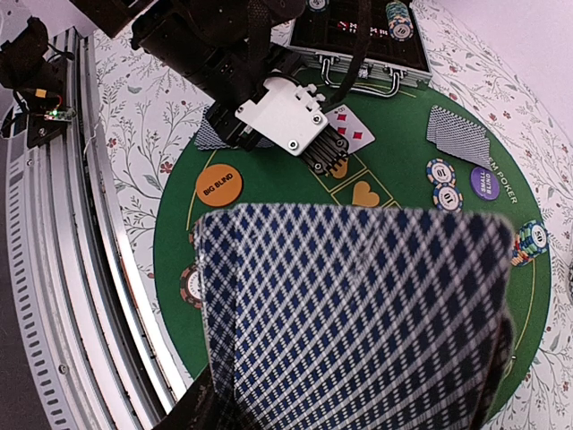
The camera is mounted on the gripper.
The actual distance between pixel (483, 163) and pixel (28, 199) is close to 58.8 cm.
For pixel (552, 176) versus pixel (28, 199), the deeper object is pixel (552, 176).
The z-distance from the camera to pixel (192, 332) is 25.5 cm.
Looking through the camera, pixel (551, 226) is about 31.8 cm away.
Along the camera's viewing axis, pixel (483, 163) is 33.2 cm out.
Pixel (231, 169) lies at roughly 31.5 cm from the camera.
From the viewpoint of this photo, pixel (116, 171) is 31.5 cm away.
